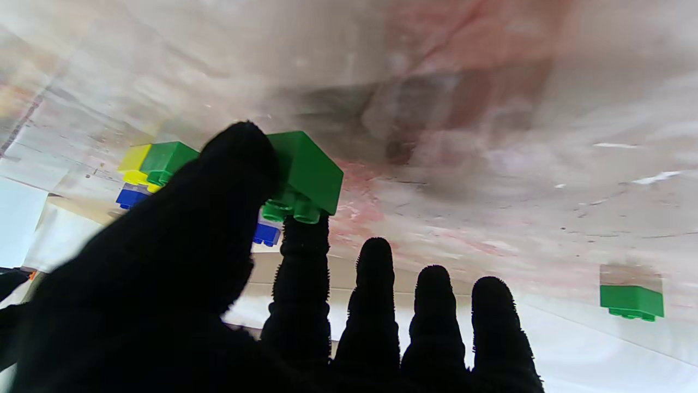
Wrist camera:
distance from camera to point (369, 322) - 127 mm.
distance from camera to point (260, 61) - 98 mm.
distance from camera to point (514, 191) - 148 mm.
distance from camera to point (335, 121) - 123 mm.
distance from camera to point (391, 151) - 136 mm.
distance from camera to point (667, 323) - 367 mm.
